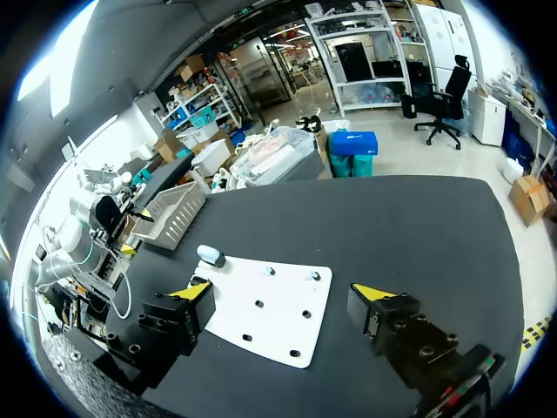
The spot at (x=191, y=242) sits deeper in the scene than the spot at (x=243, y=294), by 18.1 cm.
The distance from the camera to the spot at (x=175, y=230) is 49.8 cm.
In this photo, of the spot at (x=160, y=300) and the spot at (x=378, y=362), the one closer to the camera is the spot at (x=160, y=300).
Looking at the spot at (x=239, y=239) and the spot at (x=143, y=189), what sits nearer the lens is the spot at (x=239, y=239).
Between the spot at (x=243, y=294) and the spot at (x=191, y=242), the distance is 27.1 cm.
